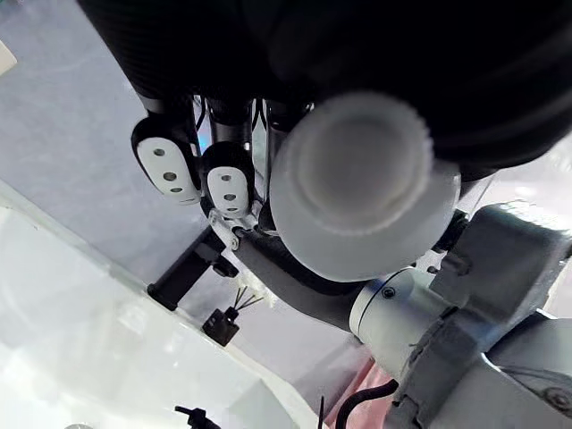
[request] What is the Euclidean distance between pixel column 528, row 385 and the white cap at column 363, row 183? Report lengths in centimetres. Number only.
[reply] 8.5
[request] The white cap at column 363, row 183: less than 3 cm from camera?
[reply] No.
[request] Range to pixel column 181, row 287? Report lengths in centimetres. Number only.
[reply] 43.5
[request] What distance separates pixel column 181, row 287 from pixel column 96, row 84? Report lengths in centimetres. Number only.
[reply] 31.9
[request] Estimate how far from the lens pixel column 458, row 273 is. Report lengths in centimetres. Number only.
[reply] 10.1
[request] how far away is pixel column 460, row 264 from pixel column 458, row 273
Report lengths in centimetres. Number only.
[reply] 0.3
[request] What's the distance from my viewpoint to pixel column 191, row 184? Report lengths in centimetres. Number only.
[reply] 10.1
